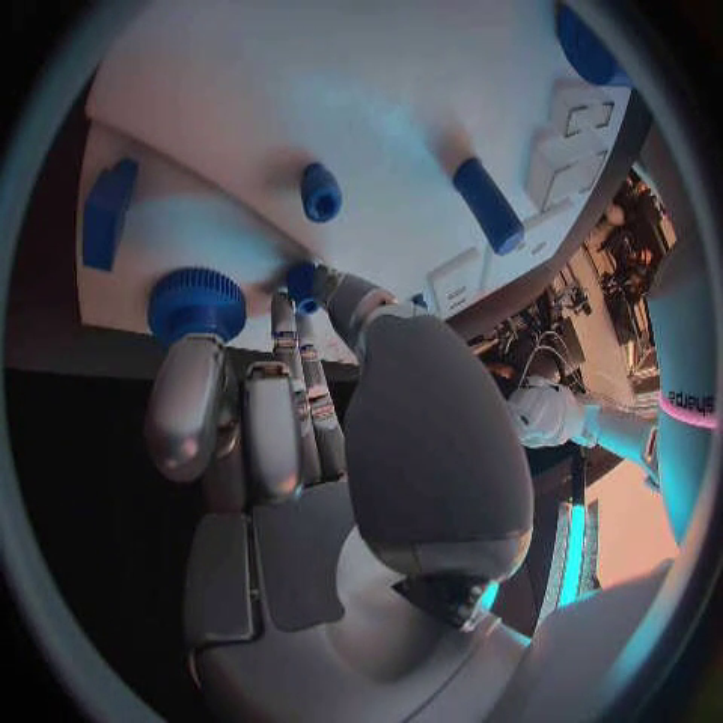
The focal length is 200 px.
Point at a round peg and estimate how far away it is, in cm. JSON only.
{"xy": [321, 192], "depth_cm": 5.5}
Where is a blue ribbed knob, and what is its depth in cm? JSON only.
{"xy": [198, 306], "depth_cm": 8.7}
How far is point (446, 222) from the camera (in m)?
0.108
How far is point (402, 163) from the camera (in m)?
0.068
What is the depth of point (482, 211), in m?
0.068
